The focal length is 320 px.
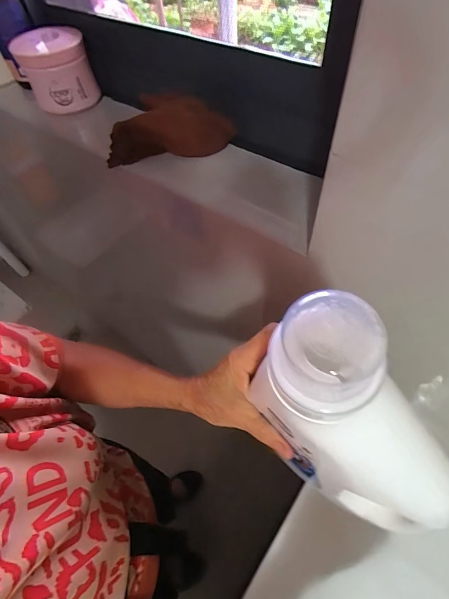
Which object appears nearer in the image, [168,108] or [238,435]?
[168,108]

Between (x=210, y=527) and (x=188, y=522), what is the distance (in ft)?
0.241

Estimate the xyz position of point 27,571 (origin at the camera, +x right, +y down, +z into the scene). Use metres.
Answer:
(-0.126, 0.174, 0.208)

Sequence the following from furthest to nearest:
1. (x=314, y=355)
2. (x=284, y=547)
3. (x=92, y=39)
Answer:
(x=92, y=39) > (x=284, y=547) > (x=314, y=355)

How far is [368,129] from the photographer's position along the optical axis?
8.37 inches

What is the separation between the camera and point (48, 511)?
9.84 inches

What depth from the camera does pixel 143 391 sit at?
1.116ft

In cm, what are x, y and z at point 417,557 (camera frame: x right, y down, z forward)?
(24.0, 32.2, 39.0)

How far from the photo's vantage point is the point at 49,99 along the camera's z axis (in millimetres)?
504

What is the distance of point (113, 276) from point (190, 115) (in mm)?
1566

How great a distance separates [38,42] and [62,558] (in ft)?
2.147

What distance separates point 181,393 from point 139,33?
18.84 inches

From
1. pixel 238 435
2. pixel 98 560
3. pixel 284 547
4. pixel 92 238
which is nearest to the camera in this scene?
pixel 98 560

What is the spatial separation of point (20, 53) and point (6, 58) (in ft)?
0.366

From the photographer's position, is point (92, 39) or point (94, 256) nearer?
point (92, 39)

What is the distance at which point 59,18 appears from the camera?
0.500 meters

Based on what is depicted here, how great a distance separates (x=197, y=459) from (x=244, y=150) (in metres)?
1.034

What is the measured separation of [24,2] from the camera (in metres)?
0.507

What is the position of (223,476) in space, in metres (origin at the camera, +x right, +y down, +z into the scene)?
(-0.001, 0.600, 1.082)

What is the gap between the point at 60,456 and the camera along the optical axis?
28.5 centimetres

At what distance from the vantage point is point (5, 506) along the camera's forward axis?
220 millimetres

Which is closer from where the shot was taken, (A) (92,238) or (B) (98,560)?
(B) (98,560)

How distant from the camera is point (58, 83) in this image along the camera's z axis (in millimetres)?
483
